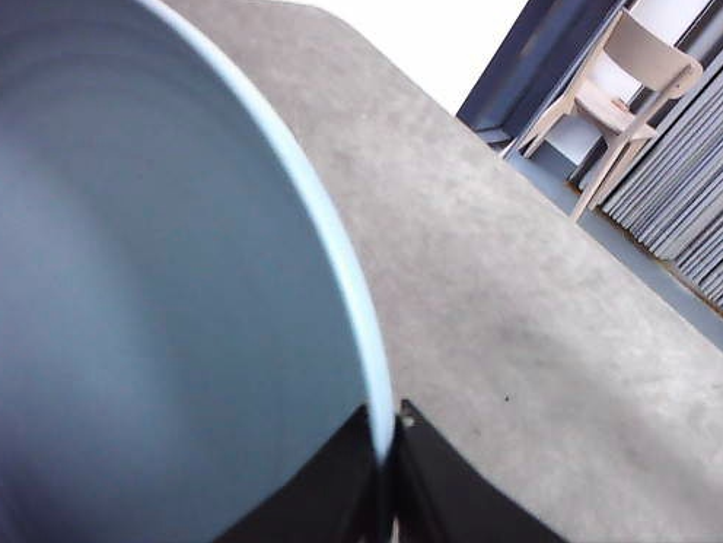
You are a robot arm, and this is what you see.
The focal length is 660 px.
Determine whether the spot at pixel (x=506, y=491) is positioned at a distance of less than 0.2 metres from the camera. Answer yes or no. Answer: no
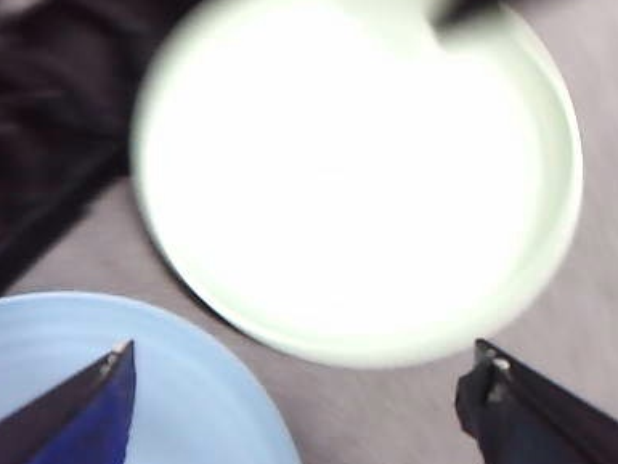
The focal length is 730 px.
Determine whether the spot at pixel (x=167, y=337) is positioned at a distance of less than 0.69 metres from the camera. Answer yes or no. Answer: yes
